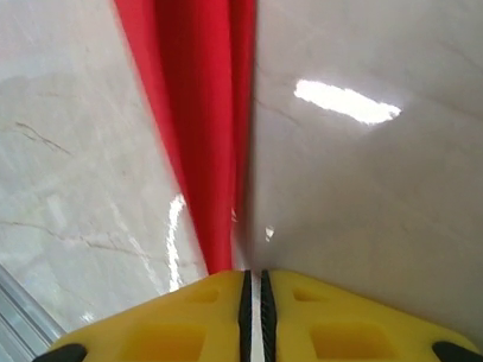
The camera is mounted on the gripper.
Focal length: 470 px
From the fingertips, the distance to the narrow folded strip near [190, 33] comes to 5 cm.
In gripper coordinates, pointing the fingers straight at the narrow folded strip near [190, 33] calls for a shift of 1 cm left and 5 cm up.
